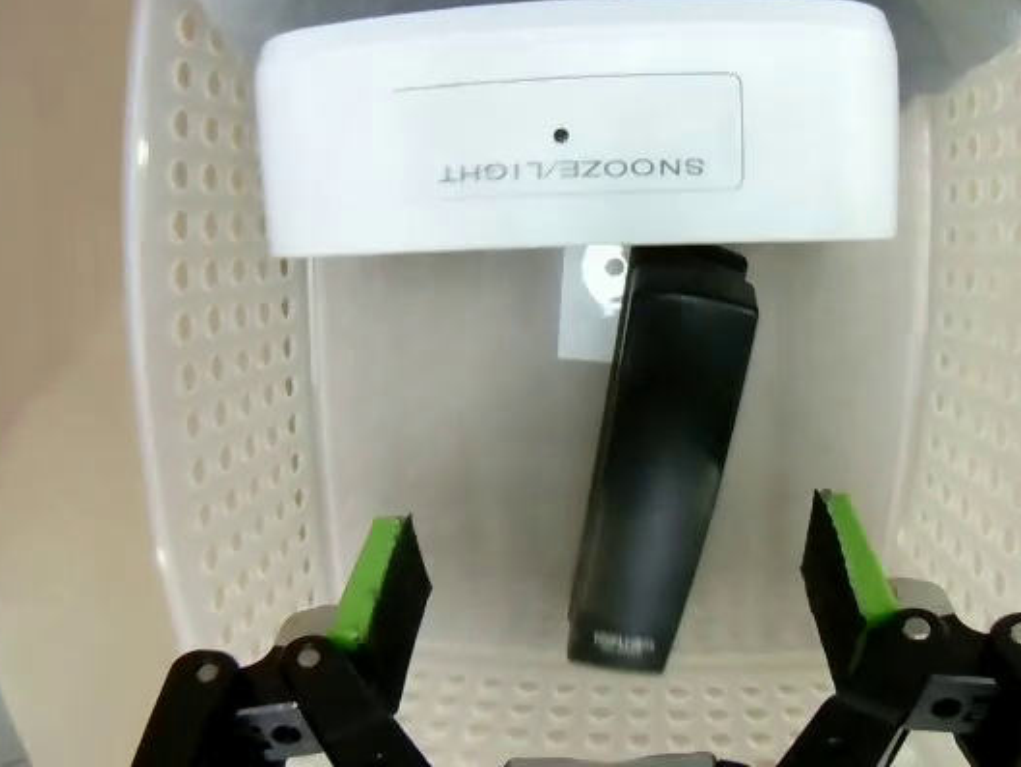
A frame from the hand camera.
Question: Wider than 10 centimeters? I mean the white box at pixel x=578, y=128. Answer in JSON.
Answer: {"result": false}

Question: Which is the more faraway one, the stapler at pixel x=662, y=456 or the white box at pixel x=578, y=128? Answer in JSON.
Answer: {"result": "stapler"}

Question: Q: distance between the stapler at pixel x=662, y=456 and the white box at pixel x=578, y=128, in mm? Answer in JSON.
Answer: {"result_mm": 81}

